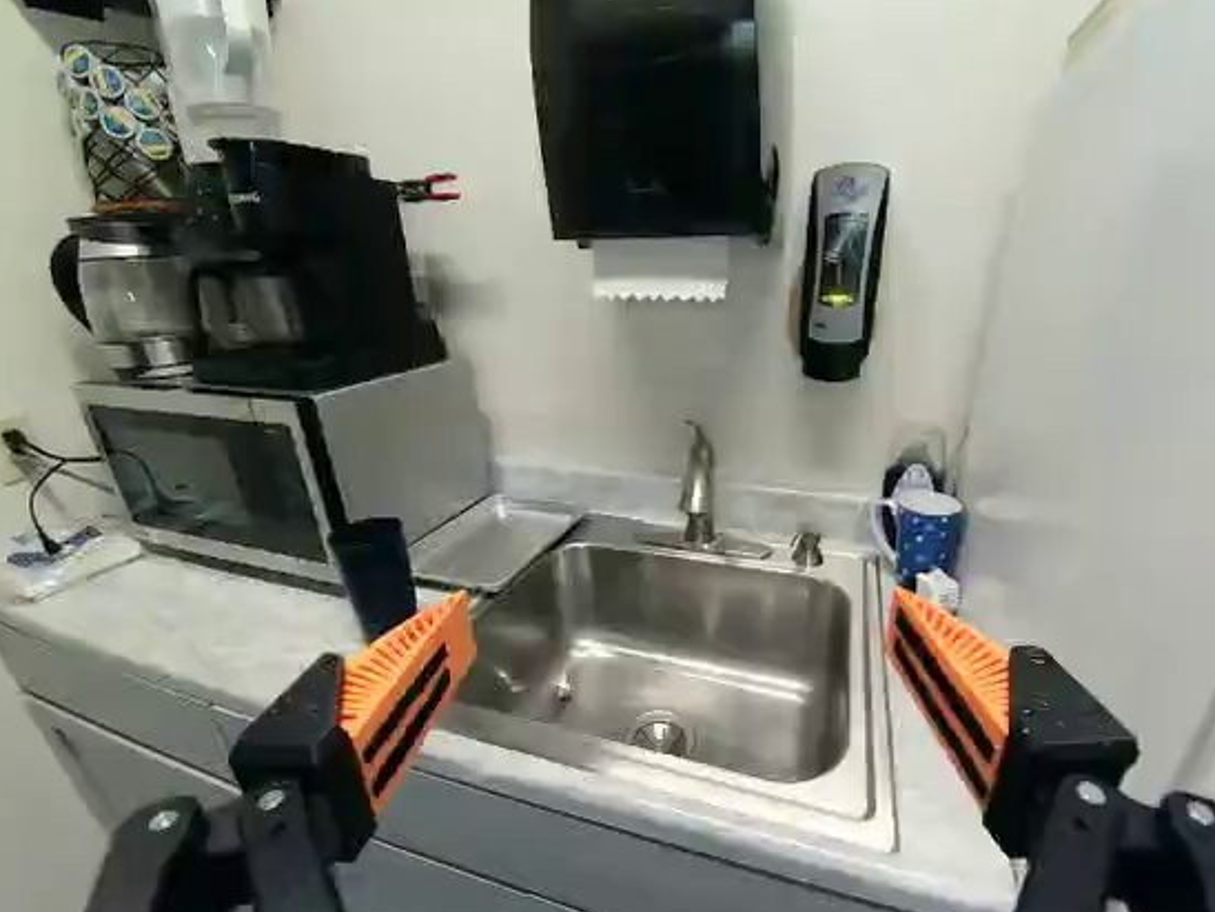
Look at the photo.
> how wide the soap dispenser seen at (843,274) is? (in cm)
Somewhere near 10.3 cm.
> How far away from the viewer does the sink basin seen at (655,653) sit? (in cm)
Its depth is about 95.8 cm.
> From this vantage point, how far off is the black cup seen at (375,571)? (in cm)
That's 64.8 cm.
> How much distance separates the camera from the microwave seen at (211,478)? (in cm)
That's 79.4 cm.
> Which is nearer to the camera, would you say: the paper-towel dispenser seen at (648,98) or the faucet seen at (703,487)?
Closer: the paper-towel dispenser
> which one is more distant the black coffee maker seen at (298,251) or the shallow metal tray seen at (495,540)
I'd go with the shallow metal tray.
